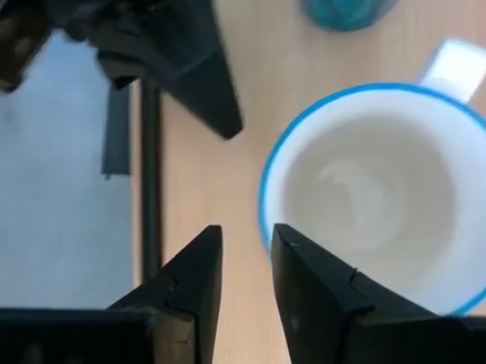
Would you say the end effector should go up or down, in its camera view, to point directly at the teal tumbler at (339,12)? up
Checking alignment with the teal tumbler at (339,12): does the arm go left or right? right
Please tell me the depth of the teal tumbler at (339,12) as seen from the camera. (in meters) Just the number. 0.23
